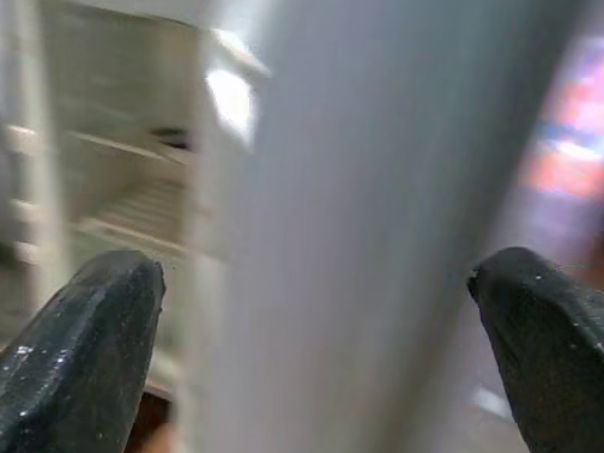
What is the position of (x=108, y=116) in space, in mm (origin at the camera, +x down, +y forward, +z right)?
(-195, 851, -347)

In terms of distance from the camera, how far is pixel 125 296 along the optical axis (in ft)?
0.257

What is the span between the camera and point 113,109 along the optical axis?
84.6 centimetres

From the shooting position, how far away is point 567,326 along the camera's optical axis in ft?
0.234

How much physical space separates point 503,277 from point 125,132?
33.48 inches

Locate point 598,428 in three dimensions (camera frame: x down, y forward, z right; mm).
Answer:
(28, 65, 41)

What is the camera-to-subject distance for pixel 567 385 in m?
0.071

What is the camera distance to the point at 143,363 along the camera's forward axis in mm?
87

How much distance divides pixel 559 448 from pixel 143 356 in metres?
0.072

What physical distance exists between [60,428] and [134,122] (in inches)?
33.85

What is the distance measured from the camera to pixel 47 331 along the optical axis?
0.065 metres

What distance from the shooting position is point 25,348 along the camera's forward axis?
0.205ft

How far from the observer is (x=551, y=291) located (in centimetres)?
7.8

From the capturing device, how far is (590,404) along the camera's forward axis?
0.067 meters

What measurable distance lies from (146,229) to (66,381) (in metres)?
0.864

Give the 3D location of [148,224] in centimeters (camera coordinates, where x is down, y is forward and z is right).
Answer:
(-0.2, 89.3, -29.1)
